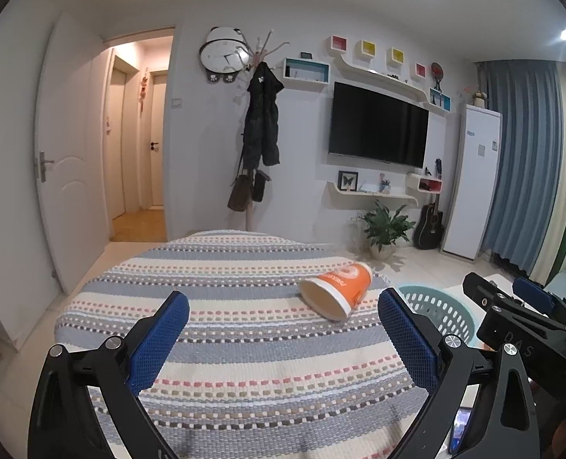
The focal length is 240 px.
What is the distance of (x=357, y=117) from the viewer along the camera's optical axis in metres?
1.76

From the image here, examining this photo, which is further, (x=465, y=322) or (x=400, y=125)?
(x=400, y=125)

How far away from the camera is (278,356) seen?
27.3cm

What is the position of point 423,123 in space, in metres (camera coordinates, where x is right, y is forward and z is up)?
(1.392, 1.876, 1.042)

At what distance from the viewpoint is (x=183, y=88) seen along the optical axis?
1489mm

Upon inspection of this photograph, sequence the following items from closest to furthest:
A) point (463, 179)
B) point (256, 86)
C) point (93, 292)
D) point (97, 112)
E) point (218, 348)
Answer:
point (218, 348) < point (93, 292) < point (256, 86) < point (97, 112) < point (463, 179)

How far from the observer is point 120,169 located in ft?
8.89

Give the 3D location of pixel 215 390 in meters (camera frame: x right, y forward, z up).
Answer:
(-0.075, 0.212, -0.179)

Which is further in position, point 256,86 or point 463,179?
point 463,179

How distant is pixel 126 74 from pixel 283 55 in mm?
2438

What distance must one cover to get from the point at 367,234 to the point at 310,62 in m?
1.66

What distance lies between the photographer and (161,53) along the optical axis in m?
2.33

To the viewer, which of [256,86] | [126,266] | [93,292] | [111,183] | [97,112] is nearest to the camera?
[93,292]

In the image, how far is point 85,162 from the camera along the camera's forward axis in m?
1.45

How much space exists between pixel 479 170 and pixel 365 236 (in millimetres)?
1485

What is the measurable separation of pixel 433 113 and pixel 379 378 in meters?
2.65

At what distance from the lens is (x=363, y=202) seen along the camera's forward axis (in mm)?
2113

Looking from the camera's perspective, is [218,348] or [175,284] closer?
[218,348]

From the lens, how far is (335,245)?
2224 millimetres

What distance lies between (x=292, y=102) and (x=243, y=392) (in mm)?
1898

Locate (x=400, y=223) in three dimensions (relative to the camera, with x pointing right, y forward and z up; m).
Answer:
(1.021, 1.884, 0.050)

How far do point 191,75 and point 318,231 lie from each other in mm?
1737

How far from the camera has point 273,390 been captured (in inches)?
8.81
